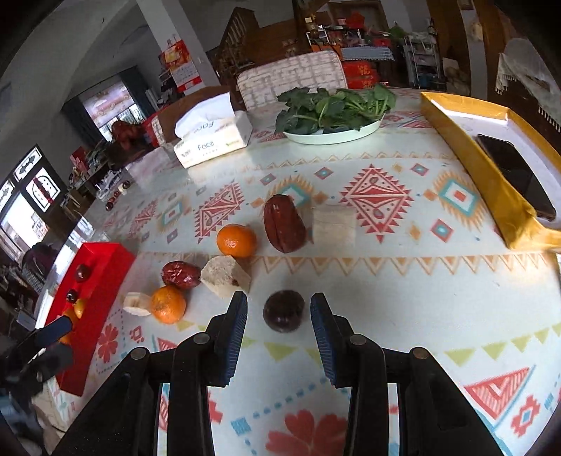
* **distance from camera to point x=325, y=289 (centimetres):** 14.9
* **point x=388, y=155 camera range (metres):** 0.222
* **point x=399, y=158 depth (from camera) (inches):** 8.4
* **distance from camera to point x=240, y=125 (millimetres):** 339
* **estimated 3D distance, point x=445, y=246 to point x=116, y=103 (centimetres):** 710.3
